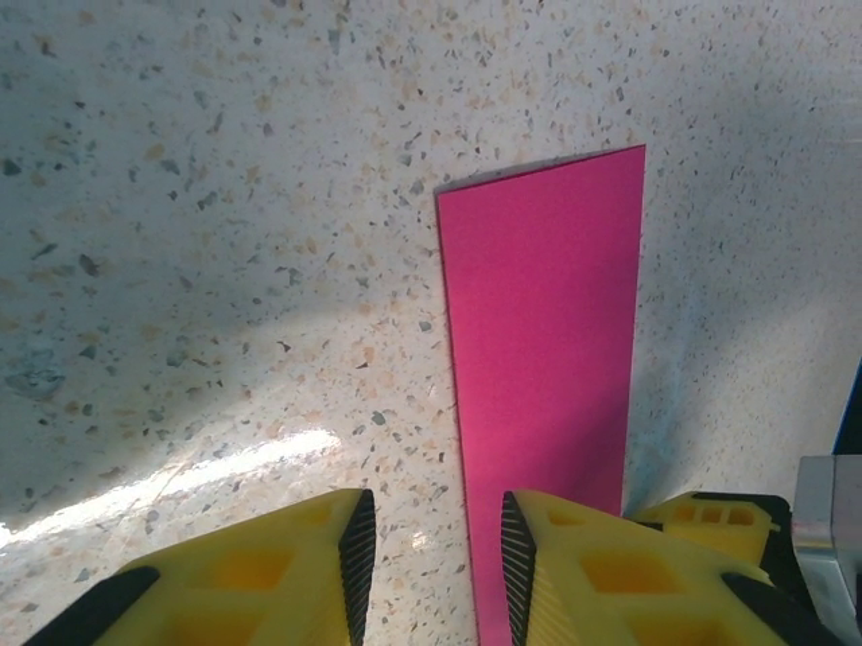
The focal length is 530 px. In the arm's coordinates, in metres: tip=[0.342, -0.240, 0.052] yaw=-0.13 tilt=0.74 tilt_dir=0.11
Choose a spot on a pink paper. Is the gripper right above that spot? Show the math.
Pink paper: at (540, 245)
Where the gripper would land: (321, 426)
Offset right in the picture ~ 0.074 m
Offset up in the picture ~ 0.034 m
Picture right, in the arm's axes = (cos(yaw), sin(yaw)) = (cos(-0.13), sin(-0.13)) = (0.992, -0.130)
Picture up, in the arm's axes = (-sin(yaw), cos(yaw)) = (0.130, 0.992)
Move = offset right * picture right + offset up * picture up = 0.074 * (0.992, -0.130) + 0.034 * (0.130, 0.992) = (0.078, 0.024) m
Target = tip + move = (0.342, -0.240) + (0.078, 0.024) = (0.420, -0.216) m
Length of the move = sqrt(0.078**2 + 0.024**2) = 0.082 m
Lined up (within 0.02 m)? 0.082 >= 0.02, so no
